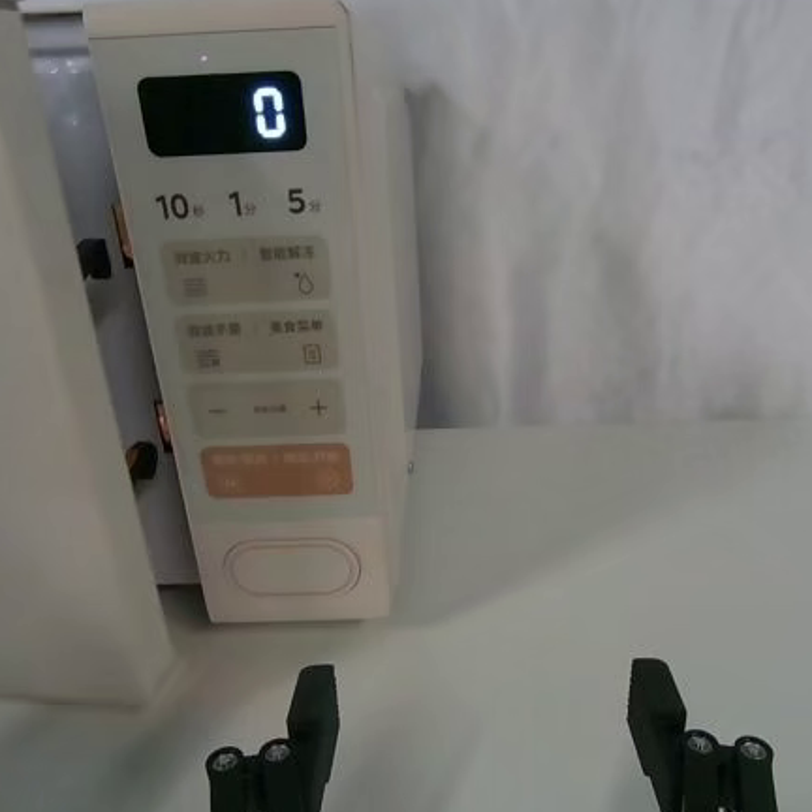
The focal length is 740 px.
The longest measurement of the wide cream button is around 0.057 m.
